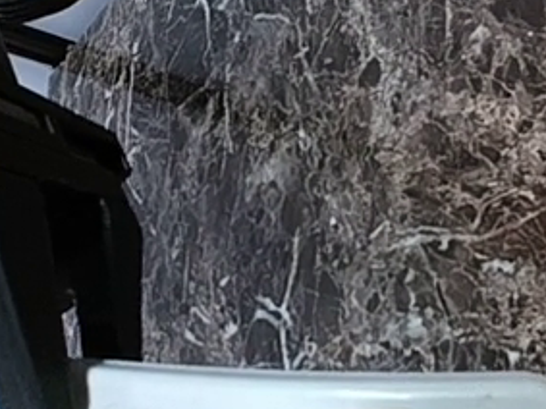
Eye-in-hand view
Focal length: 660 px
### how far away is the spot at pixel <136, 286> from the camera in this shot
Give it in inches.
It's roughly 6.0 inches from the lens.

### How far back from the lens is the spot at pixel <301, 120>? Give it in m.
Somewhere near 0.376 metres.

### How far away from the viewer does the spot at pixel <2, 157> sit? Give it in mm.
Roughly 110 millimetres from the viewpoint.

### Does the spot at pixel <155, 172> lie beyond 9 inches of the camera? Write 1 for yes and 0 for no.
1

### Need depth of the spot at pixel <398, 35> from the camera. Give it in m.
It's roughly 0.328 metres from the lens.

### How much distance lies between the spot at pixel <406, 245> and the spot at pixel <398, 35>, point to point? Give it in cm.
roughly 11.0 centimetres

